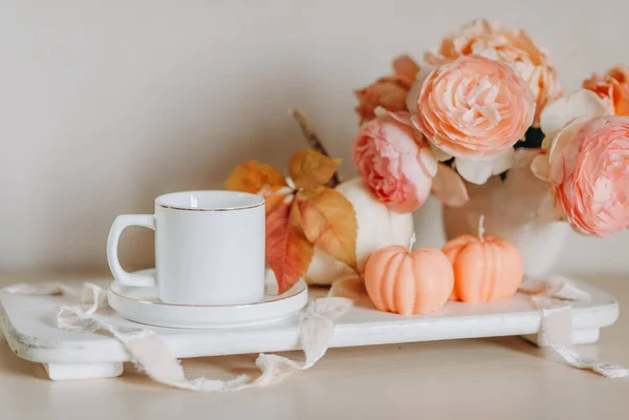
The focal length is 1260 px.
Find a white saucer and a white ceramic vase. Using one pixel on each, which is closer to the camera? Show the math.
White saucer: at (203, 314), depth ≈ 85.2 cm
White ceramic vase: at (513, 215), depth ≈ 100.8 cm
Depths: 85.2 < 100.8
Closer: white saucer
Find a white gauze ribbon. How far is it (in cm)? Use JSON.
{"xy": [562, 321], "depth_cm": 91.3}
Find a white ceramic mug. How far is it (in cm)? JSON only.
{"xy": [199, 248], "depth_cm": 86.0}
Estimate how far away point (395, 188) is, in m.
0.960
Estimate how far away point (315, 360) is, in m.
0.851
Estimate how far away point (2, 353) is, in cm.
89.8
